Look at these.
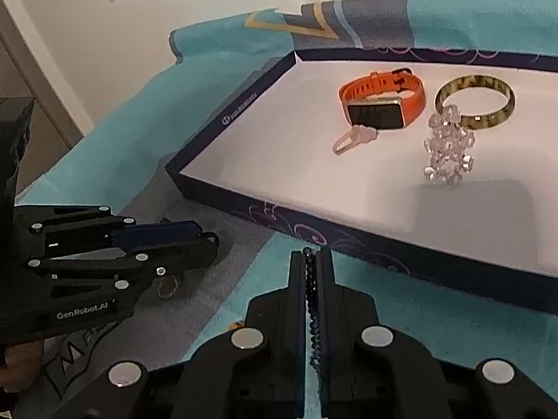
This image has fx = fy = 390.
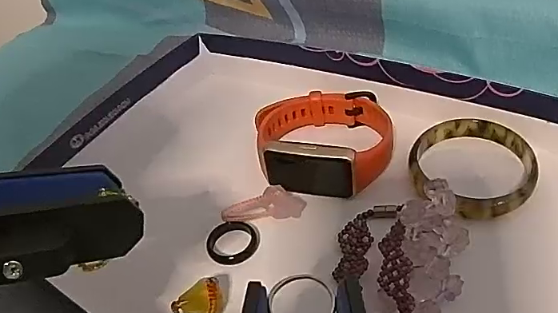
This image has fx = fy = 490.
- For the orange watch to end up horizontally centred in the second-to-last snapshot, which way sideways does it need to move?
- left
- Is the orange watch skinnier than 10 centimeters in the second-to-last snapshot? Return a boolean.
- true
